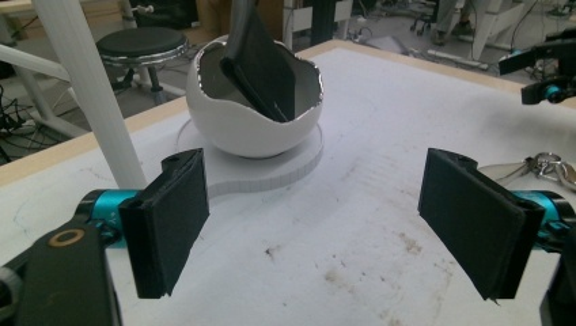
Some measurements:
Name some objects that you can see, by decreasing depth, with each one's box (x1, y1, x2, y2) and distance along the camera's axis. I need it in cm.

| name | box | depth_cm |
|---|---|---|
| black round stool | [96, 27, 189, 105] | 98.9 |
| white round stand | [177, 122, 323, 198] | 28.8 |
| white ceramic bowl | [186, 37, 323, 158] | 24.4 |
| black wallet | [220, 0, 295, 122] | 24.1 |

